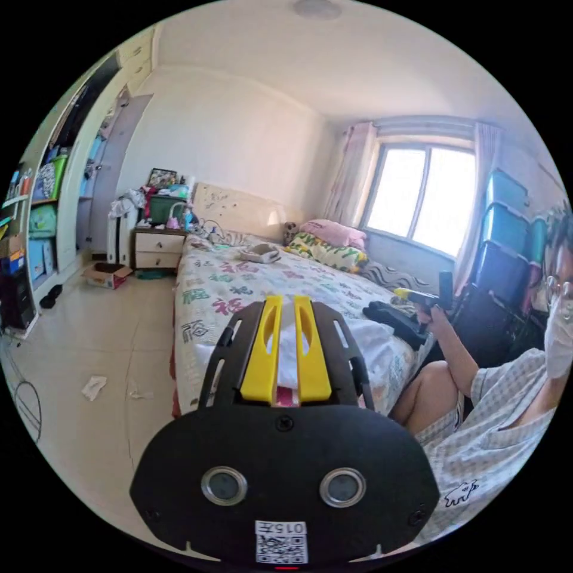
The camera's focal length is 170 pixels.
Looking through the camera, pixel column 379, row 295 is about 4.2ft away.
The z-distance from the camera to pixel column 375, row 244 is 7.1ft.
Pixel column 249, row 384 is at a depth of 0.2ft.
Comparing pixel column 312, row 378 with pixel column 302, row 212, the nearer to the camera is pixel column 312, row 378.
